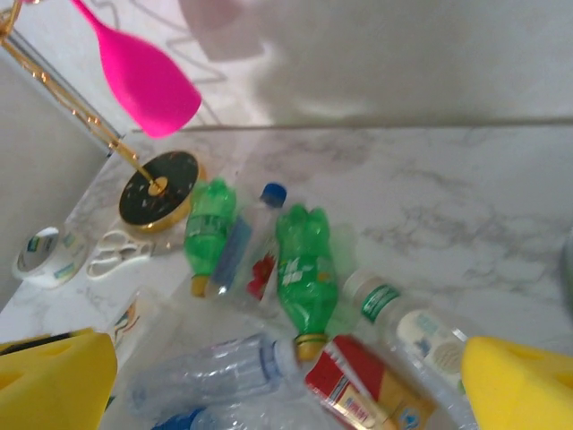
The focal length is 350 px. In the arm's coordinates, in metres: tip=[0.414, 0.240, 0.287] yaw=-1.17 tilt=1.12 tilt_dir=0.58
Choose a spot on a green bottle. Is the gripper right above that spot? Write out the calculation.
Green bottle: pixel (307, 278)
Spot straight below the gripper: below the picture
Gap right in the picture ≈ -0.056 m
Gap up in the picture ≈ 0.132 m
Picture right, in the arm's axes = (cos(yaw), sin(yaw)) = (cos(-1.17), sin(-1.17)) = (0.390, -0.921)
Picture up, in the arm's axes = (-sin(yaw), cos(yaw)) = (0.921, 0.390)
Move = gap right × picture right + gap up × picture up = -0.056 × (0.390, -0.921) + 0.132 × (0.921, 0.390) = (0.100, 0.103) m
Target = tip + move = (0.414, 0.240) + (0.100, 0.103) = (0.514, 0.343) m
Distance to move = √(0.100² + 0.103²) = 0.144 m
Lined up (within 0.02 m)? 0.144 ≥ 0.02, so no
